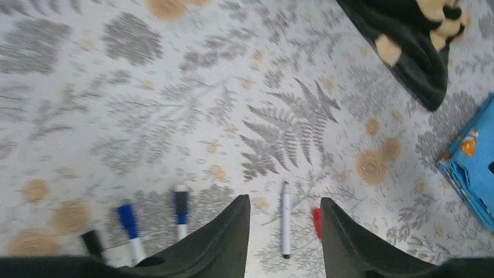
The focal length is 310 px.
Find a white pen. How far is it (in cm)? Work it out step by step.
Position in the image: (284, 186)
Edge pixels: (285, 181), (285, 258)
Span in the image = 258 - 181 = 77 px
Actual span ≈ 8.5 cm
Depth = focal length * actual span / span in the image = 310 * 8.5 / 77 = 34.2 cm
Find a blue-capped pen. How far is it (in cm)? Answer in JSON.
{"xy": [125, 210], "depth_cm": 28.8}
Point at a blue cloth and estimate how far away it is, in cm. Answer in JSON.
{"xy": [480, 146], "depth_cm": 42.5}
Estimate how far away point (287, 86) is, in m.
0.378
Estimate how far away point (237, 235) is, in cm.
10.8
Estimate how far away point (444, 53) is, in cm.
45.3
